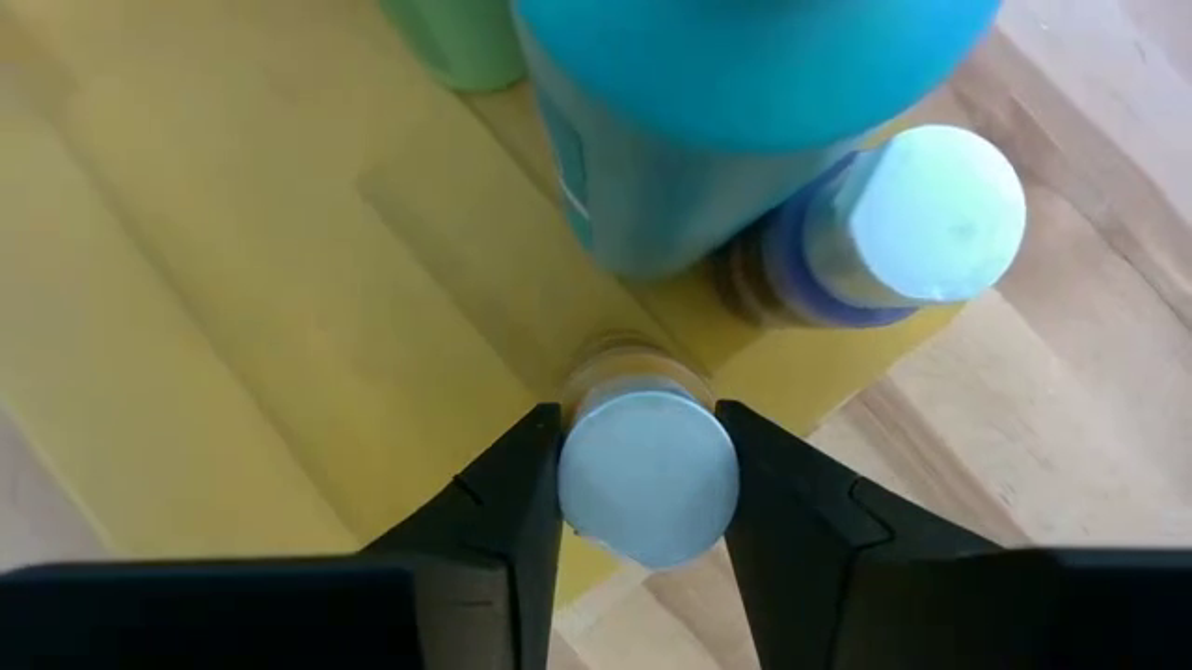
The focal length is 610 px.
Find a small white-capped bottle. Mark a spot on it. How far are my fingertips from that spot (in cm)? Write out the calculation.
Where the fingertips would meet: pixel (651, 432), depth ≈ 10.9 cm
Small white-capped bottle: pixel (649, 473), depth ≈ 8.9 cm
Forward = object depth - fingertip depth = 8.9 - 10.9 = -2.0 cm
Right of the fingertips ≈ -0.2 cm
Down from the fingertips ≈ 0.3 cm
Distance = √(forward² + right² + down²) = √((-2.0)² + (-0.2)² + 0.3²) = 2.0 cm
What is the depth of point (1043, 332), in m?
0.189
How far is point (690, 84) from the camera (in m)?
0.054
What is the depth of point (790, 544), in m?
0.076
